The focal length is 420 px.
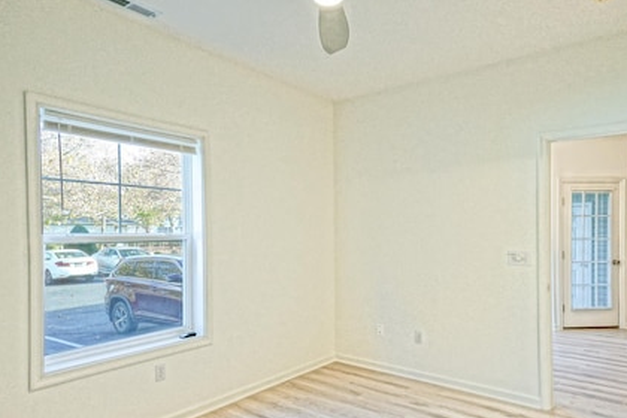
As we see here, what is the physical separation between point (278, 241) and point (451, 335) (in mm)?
1775

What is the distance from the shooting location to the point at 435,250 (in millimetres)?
3764

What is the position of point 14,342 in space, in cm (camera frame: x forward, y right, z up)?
(232, -162, -73)

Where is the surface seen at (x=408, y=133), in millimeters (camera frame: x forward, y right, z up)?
(3995, 908, 705)

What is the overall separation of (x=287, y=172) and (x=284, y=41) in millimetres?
1243

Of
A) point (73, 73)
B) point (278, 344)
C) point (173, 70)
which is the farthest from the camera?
point (278, 344)

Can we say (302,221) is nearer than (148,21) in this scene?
No

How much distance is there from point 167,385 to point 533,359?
2774 millimetres

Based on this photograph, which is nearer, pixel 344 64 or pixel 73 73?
pixel 73 73

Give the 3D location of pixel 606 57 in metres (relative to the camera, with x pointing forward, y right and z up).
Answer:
(2.95, 2.08, 1.07)

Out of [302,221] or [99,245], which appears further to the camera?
[302,221]

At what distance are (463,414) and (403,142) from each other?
2.41 metres

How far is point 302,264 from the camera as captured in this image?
13.6 ft

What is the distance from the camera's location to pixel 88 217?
2734 millimetres

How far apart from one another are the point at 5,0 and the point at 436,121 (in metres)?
3.11

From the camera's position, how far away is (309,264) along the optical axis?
422 cm

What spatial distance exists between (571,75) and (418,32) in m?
1.22

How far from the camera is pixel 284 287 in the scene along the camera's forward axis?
3.93 meters

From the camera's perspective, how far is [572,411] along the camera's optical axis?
3.00 m

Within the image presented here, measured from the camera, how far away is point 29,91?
2451 millimetres

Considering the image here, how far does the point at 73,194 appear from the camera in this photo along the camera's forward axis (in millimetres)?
2679

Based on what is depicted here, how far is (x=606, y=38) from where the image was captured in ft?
9.66

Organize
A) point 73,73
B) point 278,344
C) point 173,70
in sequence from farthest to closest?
point 278,344 → point 173,70 → point 73,73
